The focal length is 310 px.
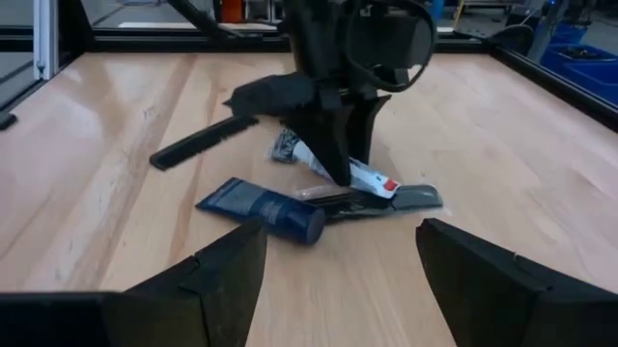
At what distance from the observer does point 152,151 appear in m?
0.315

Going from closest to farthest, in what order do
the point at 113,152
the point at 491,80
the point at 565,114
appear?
the point at 113,152 → the point at 565,114 → the point at 491,80

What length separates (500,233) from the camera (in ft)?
0.842

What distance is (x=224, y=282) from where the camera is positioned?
69 millimetres

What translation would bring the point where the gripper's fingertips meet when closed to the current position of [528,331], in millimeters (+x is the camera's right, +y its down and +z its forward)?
(31, 11, -50)

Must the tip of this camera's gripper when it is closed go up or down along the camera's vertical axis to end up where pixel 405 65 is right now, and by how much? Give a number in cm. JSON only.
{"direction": "up", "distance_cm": 9.5}

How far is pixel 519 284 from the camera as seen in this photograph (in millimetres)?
61

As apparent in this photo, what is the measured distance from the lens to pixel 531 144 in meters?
0.365

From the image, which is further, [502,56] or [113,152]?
[502,56]

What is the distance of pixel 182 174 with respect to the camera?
29.0 centimetres

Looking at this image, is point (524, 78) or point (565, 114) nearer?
point (565, 114)

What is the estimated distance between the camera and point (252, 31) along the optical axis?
57.2 cm

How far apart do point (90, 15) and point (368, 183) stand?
552 mm

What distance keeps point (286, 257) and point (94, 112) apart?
309 millimetres

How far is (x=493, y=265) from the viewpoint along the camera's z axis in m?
0.069

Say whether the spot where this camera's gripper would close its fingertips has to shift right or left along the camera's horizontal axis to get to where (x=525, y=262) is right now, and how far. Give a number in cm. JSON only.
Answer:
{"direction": "right", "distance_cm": 3.9}

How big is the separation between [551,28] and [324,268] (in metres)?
3.084

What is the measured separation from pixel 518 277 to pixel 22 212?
32.7cm

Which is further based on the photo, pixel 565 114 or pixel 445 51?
pixel 445 51

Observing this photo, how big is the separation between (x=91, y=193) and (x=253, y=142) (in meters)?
0.154

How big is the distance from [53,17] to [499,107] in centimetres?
64.5

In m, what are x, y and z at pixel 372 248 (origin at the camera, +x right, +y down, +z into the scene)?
(0.048, 0.055, 0.239)

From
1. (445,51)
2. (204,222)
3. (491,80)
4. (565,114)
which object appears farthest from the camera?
(445,51)

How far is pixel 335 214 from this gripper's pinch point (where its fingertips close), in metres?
0.149

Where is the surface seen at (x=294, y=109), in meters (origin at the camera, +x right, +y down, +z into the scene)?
(-0.010, -0.046, 0.219)

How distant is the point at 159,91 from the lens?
1.381 feet

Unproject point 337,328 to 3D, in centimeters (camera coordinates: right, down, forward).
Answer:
(1.7, 9.3, 19.1)
